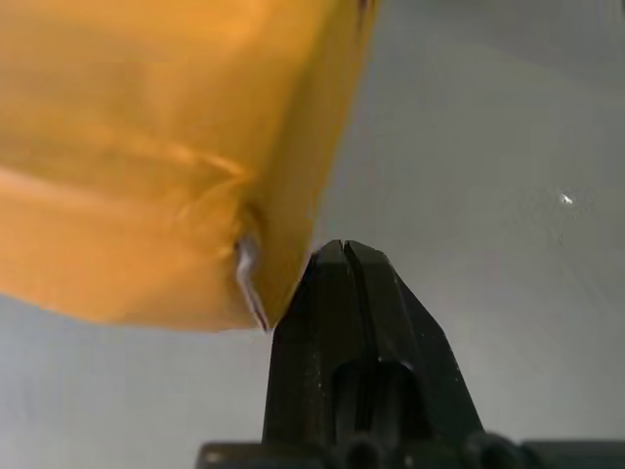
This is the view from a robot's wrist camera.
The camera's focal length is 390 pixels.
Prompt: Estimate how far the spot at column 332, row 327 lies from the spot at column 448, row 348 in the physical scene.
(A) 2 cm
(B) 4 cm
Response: (A)

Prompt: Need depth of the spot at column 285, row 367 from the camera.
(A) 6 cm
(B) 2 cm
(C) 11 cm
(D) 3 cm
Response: (A)

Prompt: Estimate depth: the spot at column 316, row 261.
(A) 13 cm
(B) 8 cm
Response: (B)

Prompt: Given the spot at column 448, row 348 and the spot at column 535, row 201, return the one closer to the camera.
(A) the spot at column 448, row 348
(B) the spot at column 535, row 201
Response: (A)

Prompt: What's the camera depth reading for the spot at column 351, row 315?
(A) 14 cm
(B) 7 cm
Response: (B)

